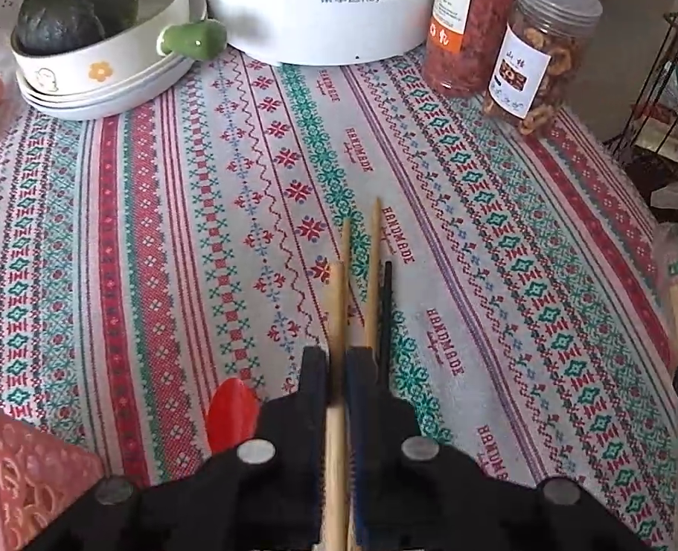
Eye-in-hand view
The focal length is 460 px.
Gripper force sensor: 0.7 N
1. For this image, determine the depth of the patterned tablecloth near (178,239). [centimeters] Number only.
26.1
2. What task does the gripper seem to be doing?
It seems to be picking up or moving thin sticks that look like chopsticks.
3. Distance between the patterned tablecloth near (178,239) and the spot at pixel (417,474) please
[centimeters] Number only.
22.2
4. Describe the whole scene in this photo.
A black gripper reaches over a table covered with a red, green and white patterned cloth, with several thin sticks at its jaws. Near the far edge are stacked white dishes, a white rounded container and two jars of food. A red spoon-like object and part of a pink basket are near the gripper on the left.
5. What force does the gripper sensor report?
The gripper force sensor reports 0.7 N.
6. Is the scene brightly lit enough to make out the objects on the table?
Yes, it is well lit
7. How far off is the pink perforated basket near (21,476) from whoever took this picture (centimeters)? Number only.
12.2
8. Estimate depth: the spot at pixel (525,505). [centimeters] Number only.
7.0
